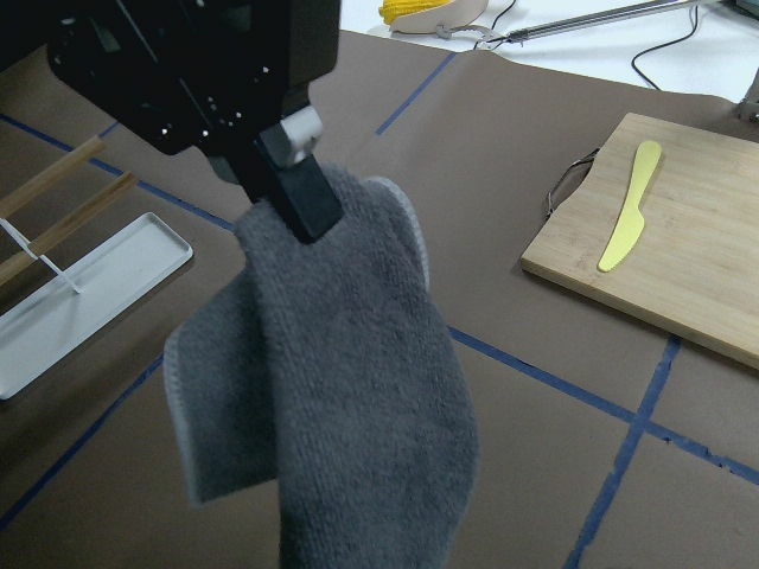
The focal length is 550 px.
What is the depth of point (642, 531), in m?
0.369
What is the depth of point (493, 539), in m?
0.383
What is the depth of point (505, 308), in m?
0.498
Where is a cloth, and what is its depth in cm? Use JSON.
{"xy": [314, 378], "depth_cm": 20.5}
